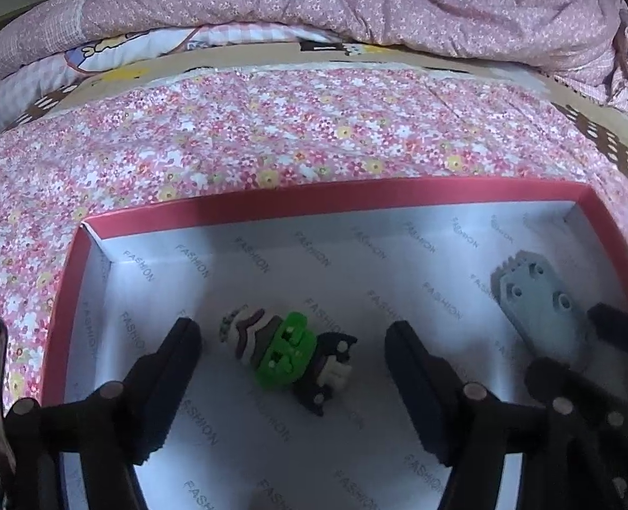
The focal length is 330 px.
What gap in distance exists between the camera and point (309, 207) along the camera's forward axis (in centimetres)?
13.4

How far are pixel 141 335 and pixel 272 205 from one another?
77 mm

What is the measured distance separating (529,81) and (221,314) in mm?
659

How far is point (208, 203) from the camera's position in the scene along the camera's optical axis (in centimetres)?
12.3

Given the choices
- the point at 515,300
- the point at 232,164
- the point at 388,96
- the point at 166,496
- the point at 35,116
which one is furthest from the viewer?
the point at 35,116

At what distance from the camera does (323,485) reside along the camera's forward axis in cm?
9.5

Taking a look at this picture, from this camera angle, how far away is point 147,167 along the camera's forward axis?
196mm

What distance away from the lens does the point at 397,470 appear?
0.099 meters

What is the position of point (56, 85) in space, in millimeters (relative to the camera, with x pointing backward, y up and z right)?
(-410, 313, -477)

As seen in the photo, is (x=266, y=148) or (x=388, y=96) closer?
(x=266, y=148)

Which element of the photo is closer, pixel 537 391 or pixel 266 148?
pixel 537 391

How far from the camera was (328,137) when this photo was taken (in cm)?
24.4

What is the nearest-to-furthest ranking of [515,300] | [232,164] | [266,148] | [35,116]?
[515,300] < [232,164] < [266,148] < [35,116]

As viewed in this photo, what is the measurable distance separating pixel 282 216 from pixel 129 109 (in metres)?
0.247

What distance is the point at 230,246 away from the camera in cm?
14.0

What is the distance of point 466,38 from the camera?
1.361ft

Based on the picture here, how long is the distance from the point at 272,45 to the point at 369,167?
0.407 metres

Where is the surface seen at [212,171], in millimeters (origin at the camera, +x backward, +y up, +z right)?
(-187, 51, -61)

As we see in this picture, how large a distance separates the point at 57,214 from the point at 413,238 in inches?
8.77

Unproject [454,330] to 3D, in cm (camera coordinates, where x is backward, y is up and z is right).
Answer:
(-12.9, -3.3, 6.0)

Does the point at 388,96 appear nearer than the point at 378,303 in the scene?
No

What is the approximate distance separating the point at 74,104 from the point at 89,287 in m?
0.409

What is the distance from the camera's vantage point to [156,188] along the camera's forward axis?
18.4cm
